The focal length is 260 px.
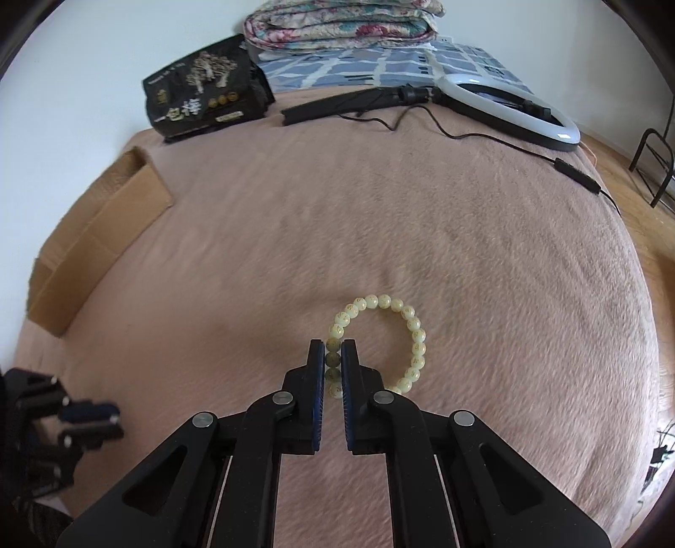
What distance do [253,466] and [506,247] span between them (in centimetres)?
19.2

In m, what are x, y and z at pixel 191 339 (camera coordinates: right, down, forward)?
(-0.097, 0.041, 0.159)

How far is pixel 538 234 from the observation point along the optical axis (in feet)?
0.509

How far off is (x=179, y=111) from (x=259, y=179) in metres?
0.277

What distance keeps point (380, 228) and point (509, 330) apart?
0.111m

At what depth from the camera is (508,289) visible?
0.139 meters

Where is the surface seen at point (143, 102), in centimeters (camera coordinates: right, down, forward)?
(-52.7, -49.8, 45.0)

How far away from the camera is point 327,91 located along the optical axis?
34.5 centimetres

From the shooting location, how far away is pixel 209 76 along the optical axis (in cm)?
27.7

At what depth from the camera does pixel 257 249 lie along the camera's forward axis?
189mm

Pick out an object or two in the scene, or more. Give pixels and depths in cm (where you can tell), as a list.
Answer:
- folded floral quilt [346,21]
- black printed packet [202,92]: 29.7 cm
- ring light [511,107]

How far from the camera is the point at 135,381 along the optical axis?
0.147 meters

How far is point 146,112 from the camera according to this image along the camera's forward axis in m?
0.314

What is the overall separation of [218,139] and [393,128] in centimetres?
25.6

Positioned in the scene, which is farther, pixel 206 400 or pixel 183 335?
pixel 183 335

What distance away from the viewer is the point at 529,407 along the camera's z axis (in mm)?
101

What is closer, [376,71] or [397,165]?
[397,165]

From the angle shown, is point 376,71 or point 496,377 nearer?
point 496,377
